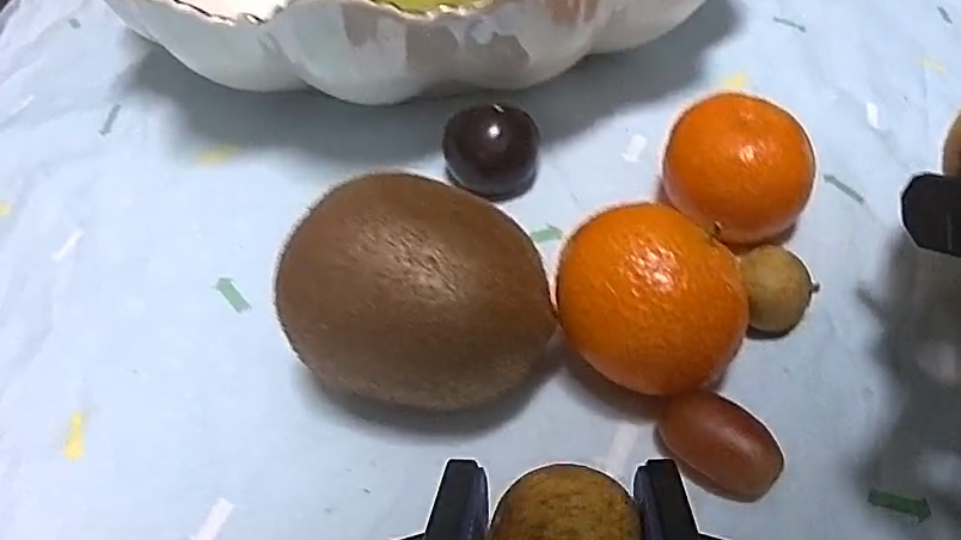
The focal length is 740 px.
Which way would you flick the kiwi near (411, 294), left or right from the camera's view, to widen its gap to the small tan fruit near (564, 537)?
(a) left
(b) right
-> (a)
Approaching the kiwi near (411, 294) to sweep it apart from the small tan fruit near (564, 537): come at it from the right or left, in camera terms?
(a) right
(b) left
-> (a)
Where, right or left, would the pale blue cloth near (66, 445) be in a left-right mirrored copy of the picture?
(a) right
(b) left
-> (a)
